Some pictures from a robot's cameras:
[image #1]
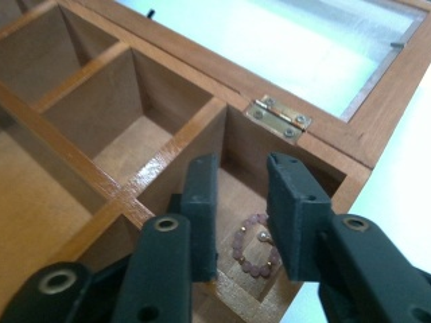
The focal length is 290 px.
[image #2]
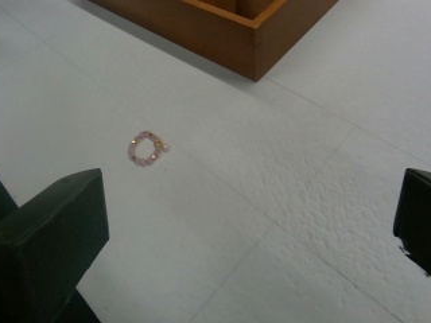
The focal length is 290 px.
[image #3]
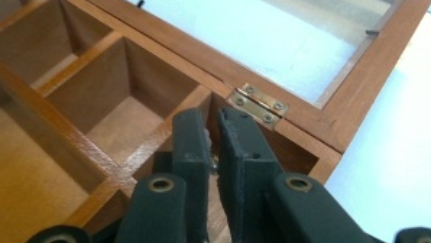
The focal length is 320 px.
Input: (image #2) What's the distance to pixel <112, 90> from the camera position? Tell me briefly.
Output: Looking through the camera, pixel <112, 90> is about 0.259 meters away.
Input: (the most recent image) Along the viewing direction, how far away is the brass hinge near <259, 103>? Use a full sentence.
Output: The brass hinge near <259, 103> appears at a camera distance of 0.151 meters.
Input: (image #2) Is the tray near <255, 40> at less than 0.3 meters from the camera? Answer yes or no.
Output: Yes.
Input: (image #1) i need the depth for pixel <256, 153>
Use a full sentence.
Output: From where the picture was taken, pixel <256, 153> is about 0.142 meters away.
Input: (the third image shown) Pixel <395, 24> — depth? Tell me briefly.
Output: The depth of pixel <395, 24> is 0.218 meters.
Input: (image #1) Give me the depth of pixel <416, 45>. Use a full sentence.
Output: The estimated depth of pixel <416, 45> from the camera is 0.174 meters.
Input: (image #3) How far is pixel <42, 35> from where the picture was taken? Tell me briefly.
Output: By my estimate, pixel <42, 35> is 0.199 meters from the camera.
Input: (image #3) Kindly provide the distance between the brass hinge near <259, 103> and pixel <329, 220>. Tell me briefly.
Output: The brass hinge near <259, 103> and pixel <329, 220> are 0.093 meters apart.
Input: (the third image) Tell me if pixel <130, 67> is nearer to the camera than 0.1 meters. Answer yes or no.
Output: No.
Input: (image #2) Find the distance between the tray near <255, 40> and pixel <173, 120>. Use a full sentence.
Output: Measured point to point, the tray near <255, 40> and pixel <173, 120> are 0.085 meters apart.
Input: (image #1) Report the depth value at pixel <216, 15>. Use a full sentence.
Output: Seen from the camera, pixel <216, 15> lies at a depth of 0.236 meters.
